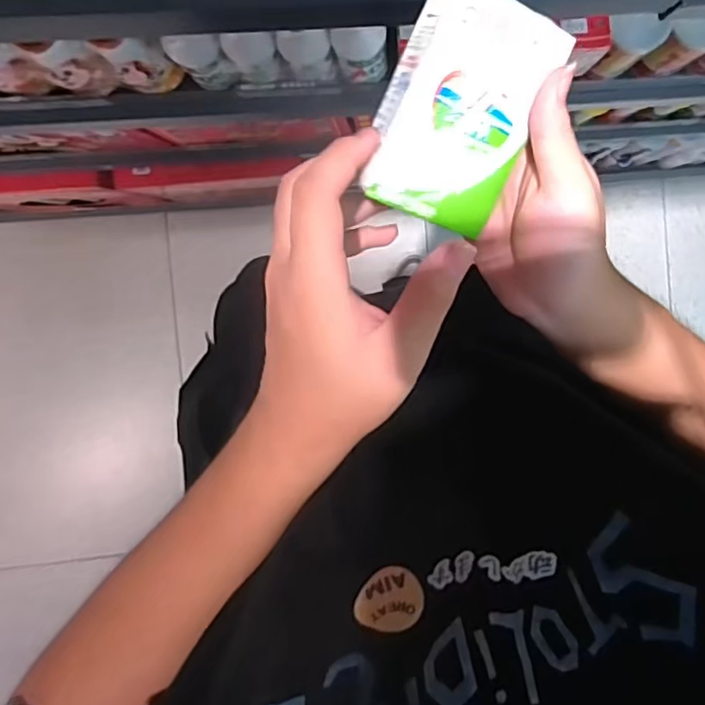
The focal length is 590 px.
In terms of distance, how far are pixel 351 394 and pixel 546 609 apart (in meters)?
0.112

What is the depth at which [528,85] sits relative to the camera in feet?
0.810

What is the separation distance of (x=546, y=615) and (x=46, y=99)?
0.634 m

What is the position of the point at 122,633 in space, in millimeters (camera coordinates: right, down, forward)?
(-107, 132, 338)

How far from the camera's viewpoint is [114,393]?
1.718 metres

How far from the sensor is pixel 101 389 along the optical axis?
1.711 m

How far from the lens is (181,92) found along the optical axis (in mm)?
606

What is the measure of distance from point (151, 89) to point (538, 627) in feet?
1.911

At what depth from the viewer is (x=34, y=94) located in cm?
59.3

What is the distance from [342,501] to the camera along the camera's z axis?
29.0 cm

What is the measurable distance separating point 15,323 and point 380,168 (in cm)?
163.1

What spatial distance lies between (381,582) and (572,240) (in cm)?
16.1

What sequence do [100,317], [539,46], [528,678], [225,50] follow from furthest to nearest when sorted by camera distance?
[100,317]
[225,50]
[539,46]
[528,678]

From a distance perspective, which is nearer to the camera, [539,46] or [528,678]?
[528,678]

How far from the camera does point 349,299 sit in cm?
26.1

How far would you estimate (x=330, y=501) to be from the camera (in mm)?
292

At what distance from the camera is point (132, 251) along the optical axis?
1569 millimetres

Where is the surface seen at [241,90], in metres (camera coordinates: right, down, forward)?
(-0.106, -0.264, 0.580)

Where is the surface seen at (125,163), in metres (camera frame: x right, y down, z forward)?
(-0.366, -0.323, 1.020)

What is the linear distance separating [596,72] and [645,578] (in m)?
0.550

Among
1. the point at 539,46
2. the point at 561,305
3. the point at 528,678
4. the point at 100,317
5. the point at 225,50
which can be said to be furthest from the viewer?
the point at 100,317

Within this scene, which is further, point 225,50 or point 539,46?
point 225,50

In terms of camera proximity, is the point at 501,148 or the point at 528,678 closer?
the point at 528,678
